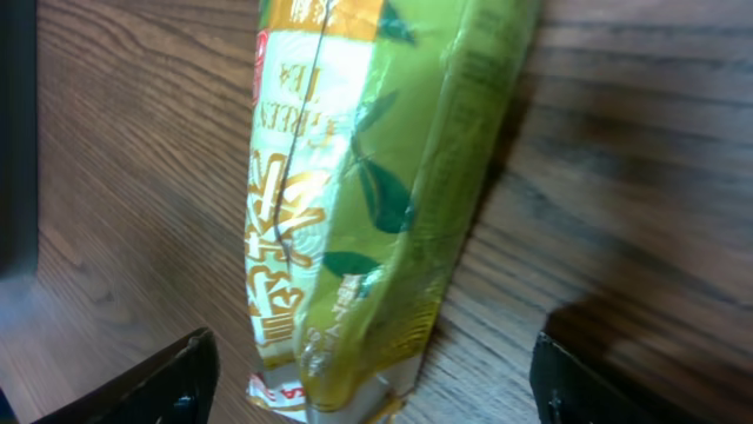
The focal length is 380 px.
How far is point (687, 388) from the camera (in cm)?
8.4
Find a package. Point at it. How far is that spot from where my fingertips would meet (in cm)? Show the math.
Where the fingertips would meet: at (372, 350), depth: about 9.5 cm
Package: at (385, 74), depth: about 6.4 cm
Forward = object depth - fingertip depth = 6.4 - 9.5 = -3.1 cm
Right of the fingertips: about 0.2 cm
Down from the fingertips: about -5.8 cm
Straight-line distance = sqrt(forward^2 + right^2 + down^2) = sqrt((-3.1)^2 + 0.2^2 + (-5.8)^2) = 6.6 cm
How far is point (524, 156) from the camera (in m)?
0.097
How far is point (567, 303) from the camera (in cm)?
9.5
